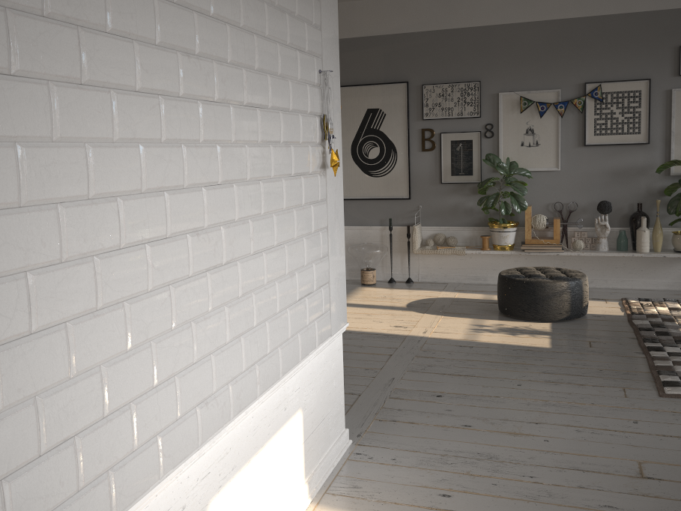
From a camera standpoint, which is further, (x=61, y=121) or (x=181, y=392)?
(x=181, y=392)

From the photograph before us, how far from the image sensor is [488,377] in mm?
4125

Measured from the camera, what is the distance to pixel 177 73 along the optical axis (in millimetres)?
1691

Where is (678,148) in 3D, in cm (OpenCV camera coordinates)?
(315, -100, 619)

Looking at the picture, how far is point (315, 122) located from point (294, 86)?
25 centimetres

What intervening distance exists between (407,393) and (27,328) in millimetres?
2903

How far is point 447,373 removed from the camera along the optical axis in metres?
4.22

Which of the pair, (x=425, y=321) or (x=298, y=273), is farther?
(x=425, y=321)

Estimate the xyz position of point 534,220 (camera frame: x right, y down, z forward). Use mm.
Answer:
(1882, -340, 6452)

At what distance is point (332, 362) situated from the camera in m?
3.03

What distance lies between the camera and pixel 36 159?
48.6 inches

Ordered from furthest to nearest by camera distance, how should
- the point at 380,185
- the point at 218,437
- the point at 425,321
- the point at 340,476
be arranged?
the point at 380,185 > the point at 425,321 > the point at 340,476 > the point at 218,437

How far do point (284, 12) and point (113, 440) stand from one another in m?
1.59

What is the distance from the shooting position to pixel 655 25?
610 cm

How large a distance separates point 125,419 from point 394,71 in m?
5.94

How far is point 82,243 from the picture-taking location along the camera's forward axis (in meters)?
1.37

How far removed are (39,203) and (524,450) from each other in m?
2.56

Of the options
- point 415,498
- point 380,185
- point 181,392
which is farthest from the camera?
point 380,185

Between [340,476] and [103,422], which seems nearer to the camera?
[103,422]

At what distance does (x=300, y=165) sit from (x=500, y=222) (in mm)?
4349

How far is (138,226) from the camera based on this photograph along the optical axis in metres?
1.55

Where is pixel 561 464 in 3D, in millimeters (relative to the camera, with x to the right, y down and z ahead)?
(974, 921, 2990)

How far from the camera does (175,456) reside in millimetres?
1738
